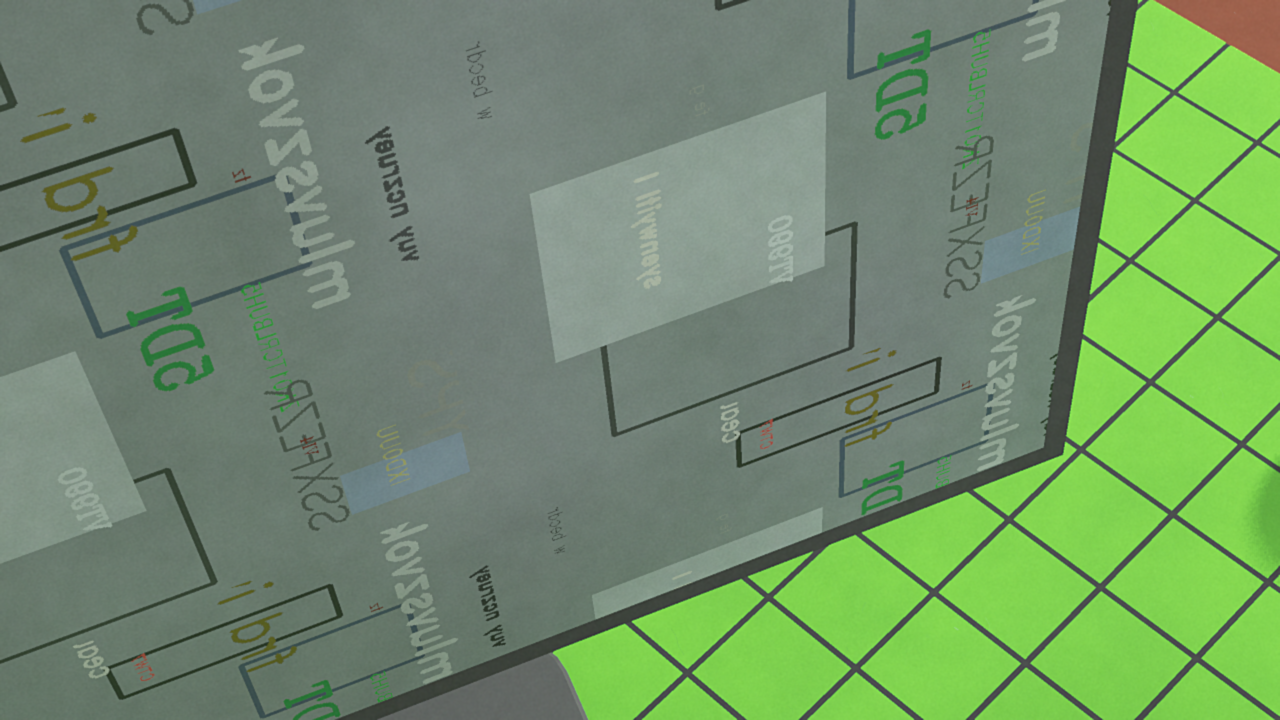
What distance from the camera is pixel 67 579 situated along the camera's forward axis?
604mm

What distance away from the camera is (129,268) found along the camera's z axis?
52.3cm

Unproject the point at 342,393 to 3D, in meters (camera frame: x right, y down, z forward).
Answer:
(-0.079, 0.009, 0.589)

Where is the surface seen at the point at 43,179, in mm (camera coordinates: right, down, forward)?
(-131, -40, 491)

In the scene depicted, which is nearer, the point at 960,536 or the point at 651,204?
the point at 651,204

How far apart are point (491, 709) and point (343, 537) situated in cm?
25.1

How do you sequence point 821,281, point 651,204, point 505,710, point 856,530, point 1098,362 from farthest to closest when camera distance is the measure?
1. point 1098,362
2. point 505,710
3. point 856,530
4. point 821,281
5. point 651,204

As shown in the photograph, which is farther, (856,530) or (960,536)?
(960,536)

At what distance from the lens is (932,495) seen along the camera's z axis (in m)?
0.76

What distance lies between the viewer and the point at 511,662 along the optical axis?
0.73 metres

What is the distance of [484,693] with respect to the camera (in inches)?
34.57

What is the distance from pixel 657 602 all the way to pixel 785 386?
4.23 inches

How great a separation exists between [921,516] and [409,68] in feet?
1.54

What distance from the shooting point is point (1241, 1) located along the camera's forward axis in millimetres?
2325

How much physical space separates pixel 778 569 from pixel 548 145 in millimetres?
401

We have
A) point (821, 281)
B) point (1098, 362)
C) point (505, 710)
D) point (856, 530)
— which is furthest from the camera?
point (1098, 362)

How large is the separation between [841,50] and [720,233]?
2.55 inches

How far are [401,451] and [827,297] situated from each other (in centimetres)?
13.0

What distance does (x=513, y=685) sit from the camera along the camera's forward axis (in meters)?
0.88

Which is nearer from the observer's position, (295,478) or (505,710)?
(295,478)

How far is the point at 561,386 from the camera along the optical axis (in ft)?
2.05

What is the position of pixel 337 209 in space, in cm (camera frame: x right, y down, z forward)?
(-7.3, -3.6, 53.5)

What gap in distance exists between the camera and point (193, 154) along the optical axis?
0.50m
